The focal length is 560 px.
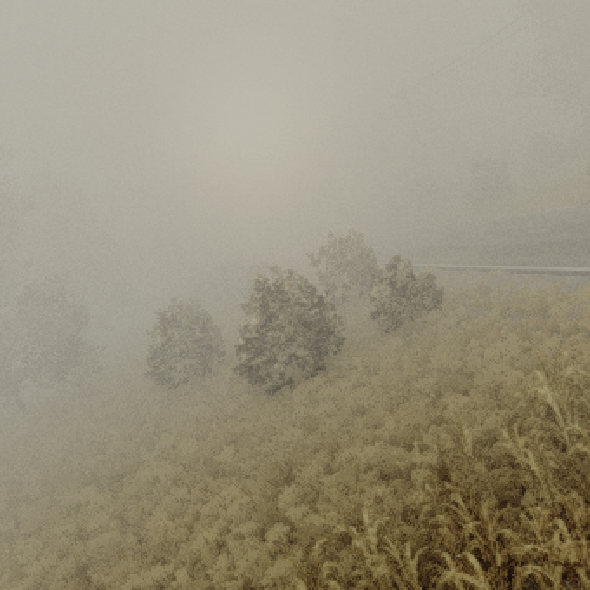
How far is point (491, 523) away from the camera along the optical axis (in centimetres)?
558

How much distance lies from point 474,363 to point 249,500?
20.0 ft

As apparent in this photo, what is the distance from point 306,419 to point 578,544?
8.65 meters

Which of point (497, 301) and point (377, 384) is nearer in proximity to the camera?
point (377, 384)

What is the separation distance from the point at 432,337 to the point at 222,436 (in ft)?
22.3

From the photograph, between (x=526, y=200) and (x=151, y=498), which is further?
(x=526, y=200)

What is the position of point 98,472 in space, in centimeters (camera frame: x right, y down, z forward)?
(-656, 605, 1814)

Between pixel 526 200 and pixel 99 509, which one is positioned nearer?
pixel 99 509

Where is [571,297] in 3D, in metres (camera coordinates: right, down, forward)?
(7.82, 0.17, 15.50)

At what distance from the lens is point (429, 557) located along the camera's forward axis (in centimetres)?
723

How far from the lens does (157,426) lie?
20.1m

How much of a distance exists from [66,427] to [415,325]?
18.5 metres

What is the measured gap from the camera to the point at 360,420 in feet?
42.1

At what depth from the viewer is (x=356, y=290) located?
1149 inches

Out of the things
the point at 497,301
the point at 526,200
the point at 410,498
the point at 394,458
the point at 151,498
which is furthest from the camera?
the point at 526,200

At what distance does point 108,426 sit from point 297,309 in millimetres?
10858

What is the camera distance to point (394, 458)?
33.9 feet

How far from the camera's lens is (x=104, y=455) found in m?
19.3

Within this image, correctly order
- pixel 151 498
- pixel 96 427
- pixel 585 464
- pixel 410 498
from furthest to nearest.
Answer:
pixel 96 427 > pixel 151 498 > pixel 410 498 > pixel 585 464

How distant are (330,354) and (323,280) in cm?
964
